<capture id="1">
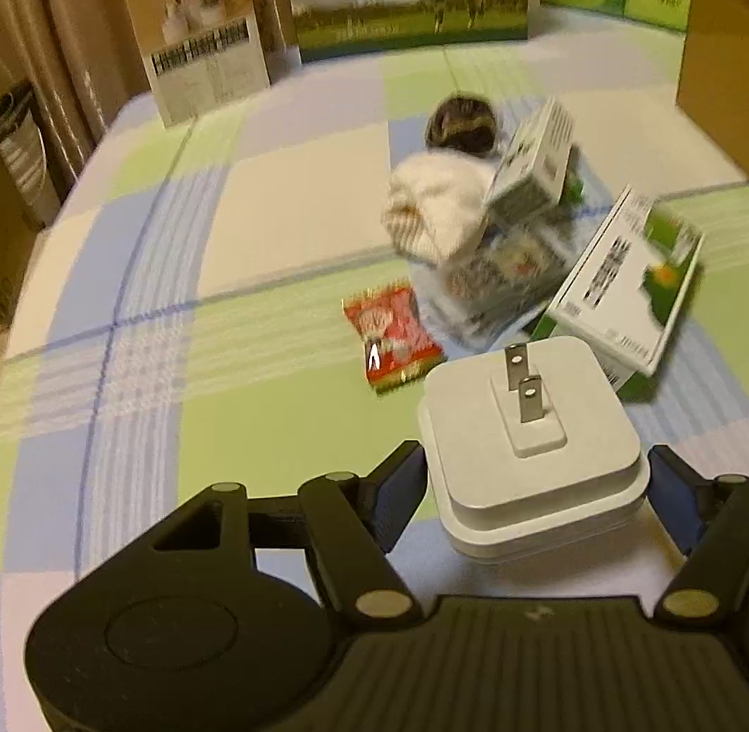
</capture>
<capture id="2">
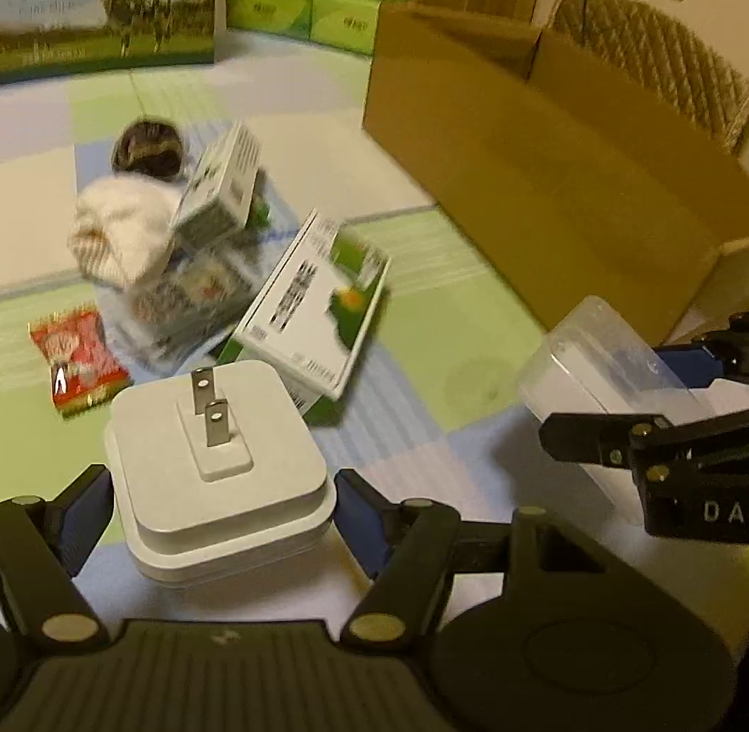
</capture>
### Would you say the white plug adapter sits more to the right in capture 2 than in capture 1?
No.

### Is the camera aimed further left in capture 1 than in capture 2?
Yes.

